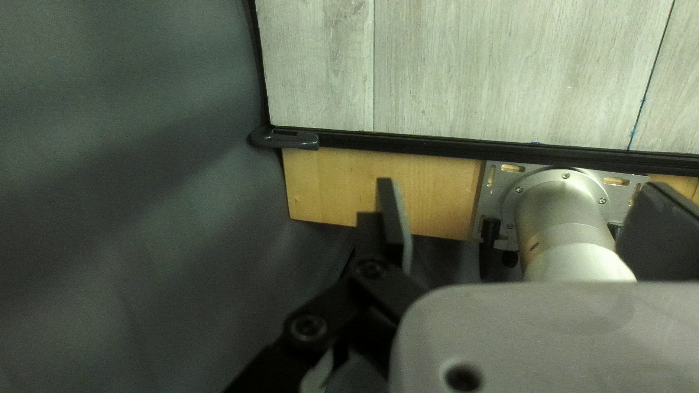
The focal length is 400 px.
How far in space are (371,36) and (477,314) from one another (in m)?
0.464

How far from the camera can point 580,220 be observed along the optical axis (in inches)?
15.43

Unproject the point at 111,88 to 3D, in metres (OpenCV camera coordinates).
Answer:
(-0.208, -0.094, 0.350)

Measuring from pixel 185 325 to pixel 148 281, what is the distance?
0.076 m

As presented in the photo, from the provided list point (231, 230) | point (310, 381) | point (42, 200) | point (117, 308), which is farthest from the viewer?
point (231, 230)

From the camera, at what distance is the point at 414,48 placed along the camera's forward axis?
18.80 inches

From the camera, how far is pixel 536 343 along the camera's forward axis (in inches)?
2.76

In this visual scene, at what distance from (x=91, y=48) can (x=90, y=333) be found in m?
0.239

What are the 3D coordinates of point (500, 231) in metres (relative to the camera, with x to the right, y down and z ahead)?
(0.204, 0.047, 0.542)

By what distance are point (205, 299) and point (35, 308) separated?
184 millimetres

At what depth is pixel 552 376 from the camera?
65 mm

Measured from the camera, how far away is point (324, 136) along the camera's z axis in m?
0.550

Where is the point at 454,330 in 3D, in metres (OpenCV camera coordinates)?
(0.019, 0.024, 0.073)

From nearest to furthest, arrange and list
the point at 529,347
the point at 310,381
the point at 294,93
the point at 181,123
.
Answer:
the point at 529,347
the point at 310,381
the point at 181,123
the point at 294,93

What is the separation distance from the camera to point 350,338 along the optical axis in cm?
10.3

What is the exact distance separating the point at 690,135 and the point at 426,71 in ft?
0.967

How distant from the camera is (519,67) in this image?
0.454 meters

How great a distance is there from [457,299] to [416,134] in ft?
1.508

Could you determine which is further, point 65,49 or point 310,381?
point 65,49

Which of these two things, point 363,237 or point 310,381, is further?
point 363,237

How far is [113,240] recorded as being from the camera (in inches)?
14.00

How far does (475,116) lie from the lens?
491mm

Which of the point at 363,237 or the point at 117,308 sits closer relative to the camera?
the point at 363,237
